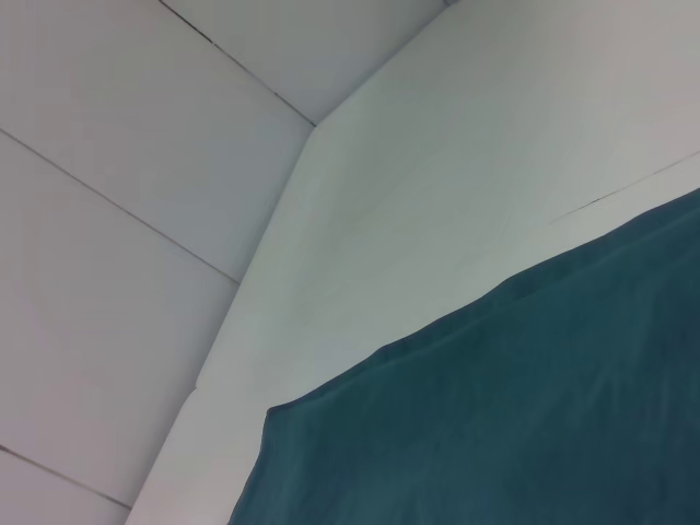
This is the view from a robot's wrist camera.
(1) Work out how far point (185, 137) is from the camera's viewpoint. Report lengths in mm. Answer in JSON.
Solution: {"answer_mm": 1127}
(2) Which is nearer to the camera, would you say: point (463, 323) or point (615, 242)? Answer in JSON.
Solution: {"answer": "point (615, 242)"}
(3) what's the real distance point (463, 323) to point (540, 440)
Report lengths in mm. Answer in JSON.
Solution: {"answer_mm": 144}
